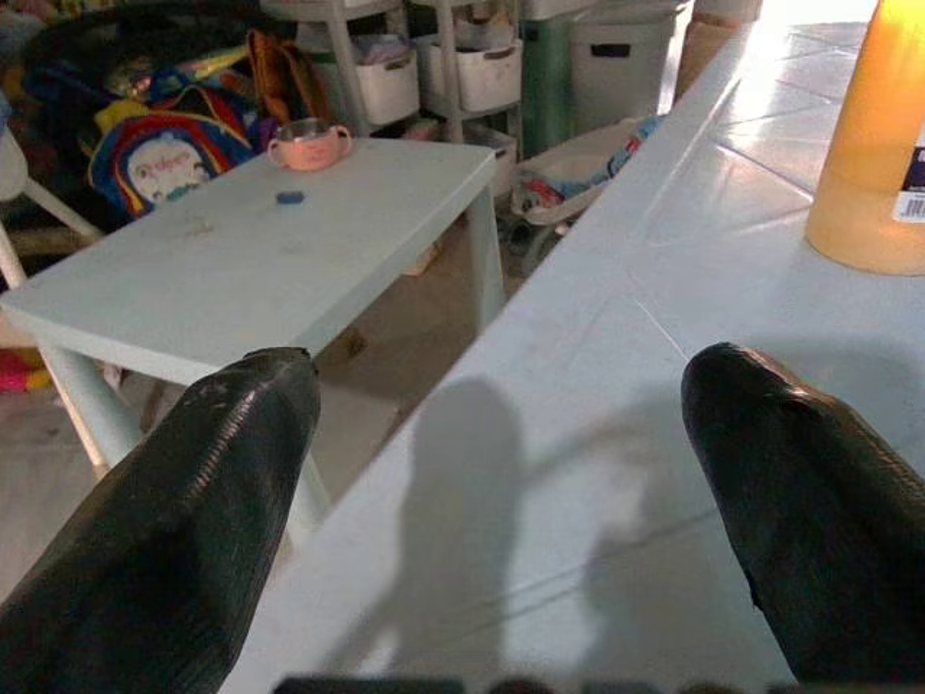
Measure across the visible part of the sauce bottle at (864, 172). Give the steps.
Actual span ≈ 7.8 cm
Opposite edges: (864, 38), (864, 269)
Apparent span = 269 − 38 = 231 px
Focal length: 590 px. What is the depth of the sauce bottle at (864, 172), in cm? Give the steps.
Distance = focal length × actual span ÷ apparent span = 590 × 7.8 ÷ 231 = 19.9 cm
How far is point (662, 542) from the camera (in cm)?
13.2
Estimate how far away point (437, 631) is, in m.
0.120
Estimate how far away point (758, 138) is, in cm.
34.4
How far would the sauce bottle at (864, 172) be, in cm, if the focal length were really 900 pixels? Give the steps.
Distance = focal length × actual span ÷ apparent span = 900 × 7.8 ÷ 231 = 30.4 cm
